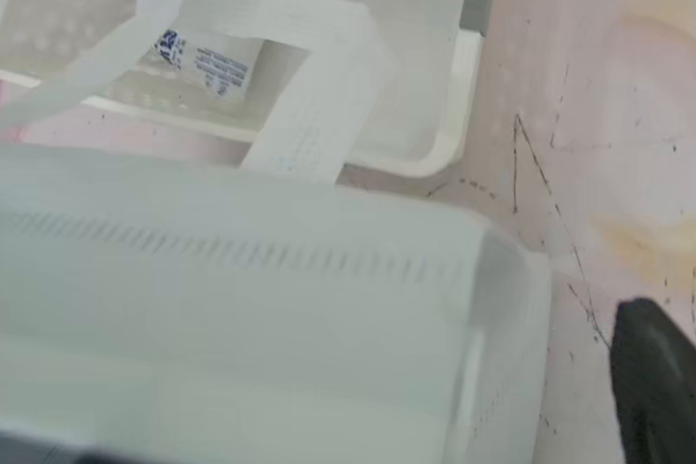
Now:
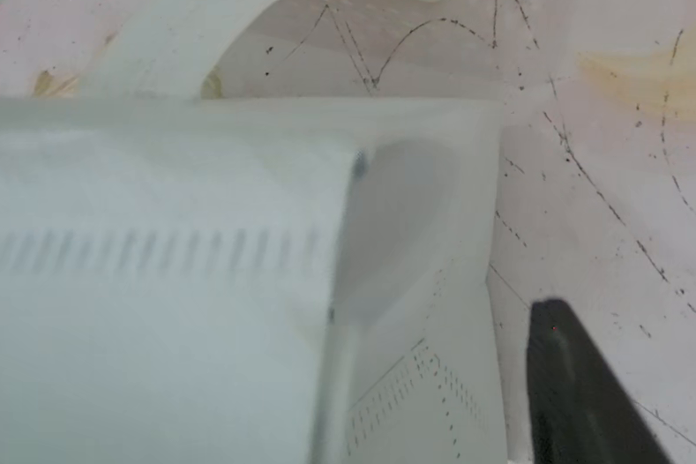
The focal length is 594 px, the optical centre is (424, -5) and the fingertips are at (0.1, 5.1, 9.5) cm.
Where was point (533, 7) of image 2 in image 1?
[553, 170]
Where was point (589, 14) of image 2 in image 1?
[611, 179]
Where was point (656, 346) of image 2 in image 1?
out of view
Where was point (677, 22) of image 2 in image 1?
out of view
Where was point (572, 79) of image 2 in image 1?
[597, 249]
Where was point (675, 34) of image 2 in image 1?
out of view
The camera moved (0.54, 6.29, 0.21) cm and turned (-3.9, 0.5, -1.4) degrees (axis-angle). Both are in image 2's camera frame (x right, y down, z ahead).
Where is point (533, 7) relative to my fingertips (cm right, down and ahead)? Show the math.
In image 1: (553, 170)
Lens distortion: small, but non-square pixels can throw off triangulation
Estimated depth ~ 33.0 cm
Right of the camera = (x - centre x) * depth / focal length = (533 - 424) * 33.0 / 594 = 6.1 cm
Down from the camera = (y - centre y) * depth / focal length = (7 - (-5)) * 33.0 / 594 = 0.7 cm
Offset = (right, down, depth) - fingertips = (6.1, 0.7, 33.0) - (0.1, 5.1, 9.5) = (6.0, -4.4, 23.5) cm
Would the fingertips close on that exact spot? no
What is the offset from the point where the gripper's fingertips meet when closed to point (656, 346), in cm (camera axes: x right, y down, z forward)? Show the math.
In image 1: out of view, so can't triangulate
Estimated depth ~ 28.0 cm
Right of the camera ~ 11.0 cm
Down from the camera ~ 15.5 cm
Offset = (right, down, depth) - fingertips = (11.0, 15.5, 28.0) - (0.1, 5.1, 9.5) = (10.9, 10.4, 18.5) cm
Would the fingertips close on that exact spot? no
